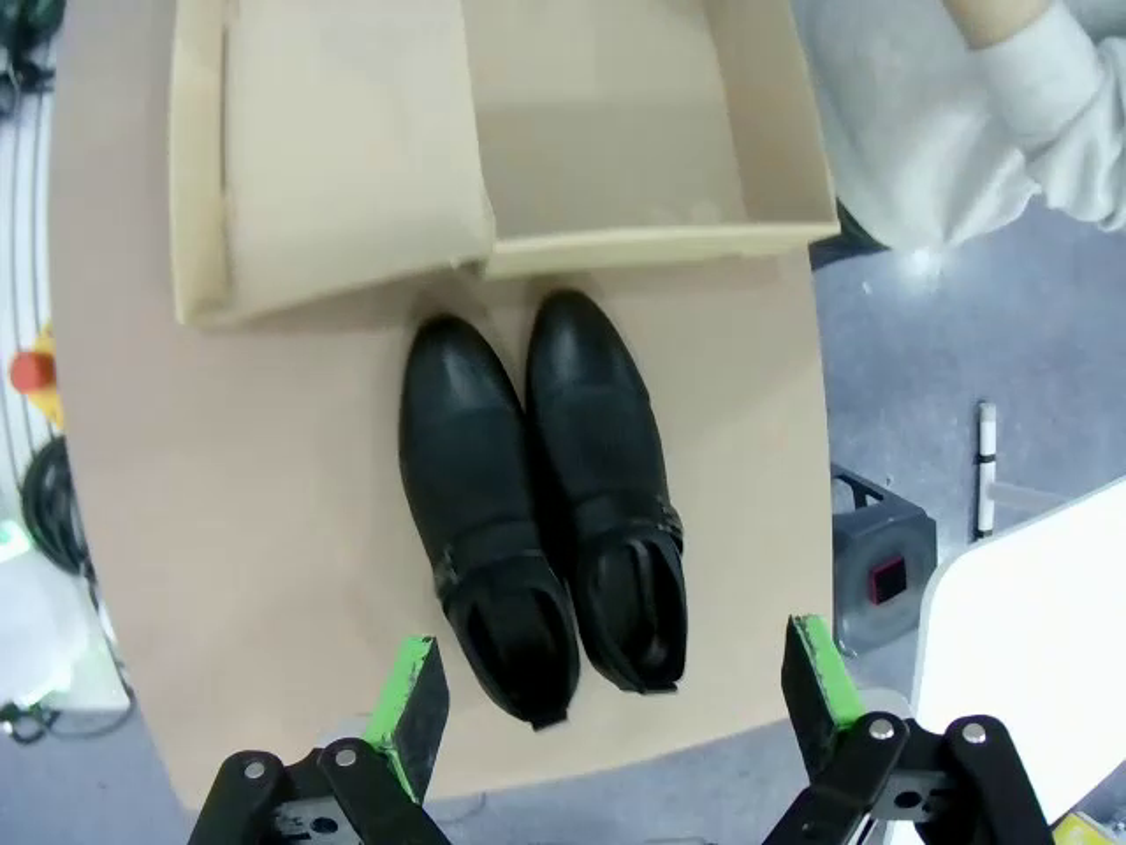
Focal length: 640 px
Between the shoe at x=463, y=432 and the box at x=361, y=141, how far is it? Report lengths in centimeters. About 18.6 cm apart.
